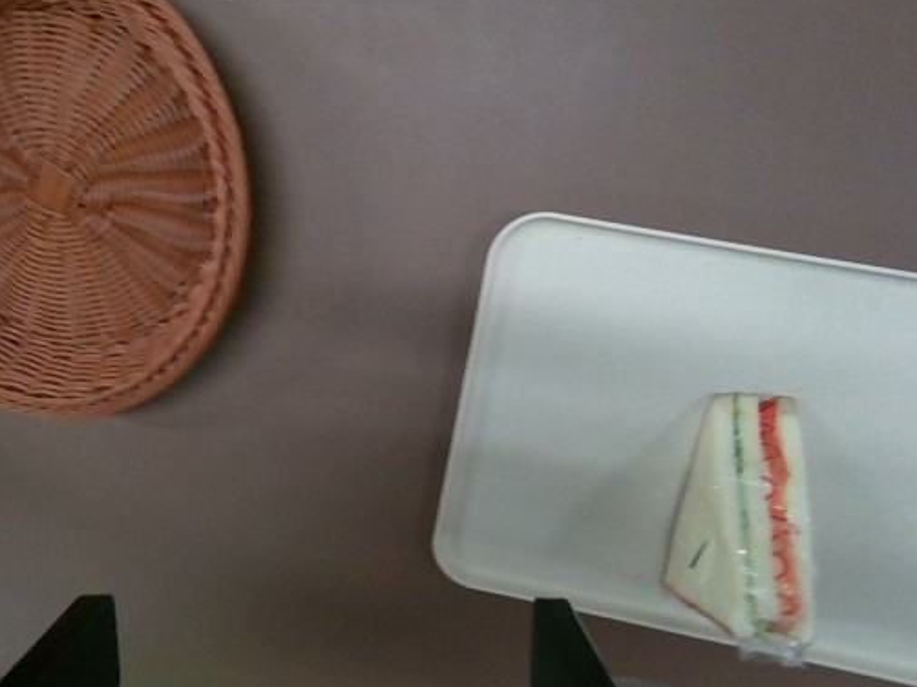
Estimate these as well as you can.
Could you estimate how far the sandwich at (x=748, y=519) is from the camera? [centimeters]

40.4 centimeters.

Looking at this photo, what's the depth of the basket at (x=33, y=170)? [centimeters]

46.7 centimeters.

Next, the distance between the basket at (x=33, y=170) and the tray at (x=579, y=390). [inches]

15.3 inches.

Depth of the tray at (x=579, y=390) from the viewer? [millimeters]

460 millimeters.

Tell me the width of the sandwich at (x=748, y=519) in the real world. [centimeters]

8.3 centimeters.

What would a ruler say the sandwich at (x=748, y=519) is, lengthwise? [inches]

5.9 inches.

